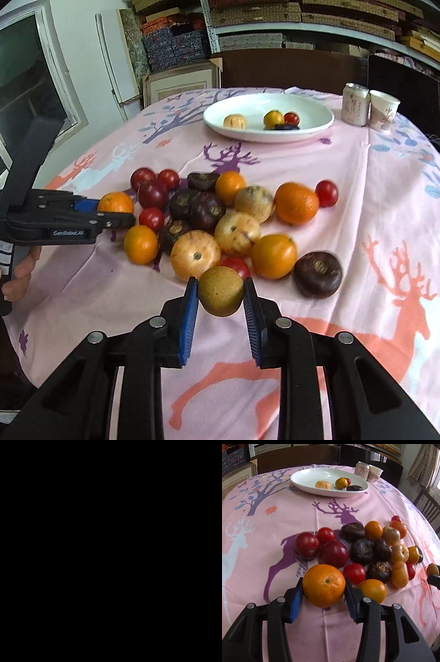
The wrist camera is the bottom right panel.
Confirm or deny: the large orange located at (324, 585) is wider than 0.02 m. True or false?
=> True
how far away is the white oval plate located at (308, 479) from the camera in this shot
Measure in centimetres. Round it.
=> 30
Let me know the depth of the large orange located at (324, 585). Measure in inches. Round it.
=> 4
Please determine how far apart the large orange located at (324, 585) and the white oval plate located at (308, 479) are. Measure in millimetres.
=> 365
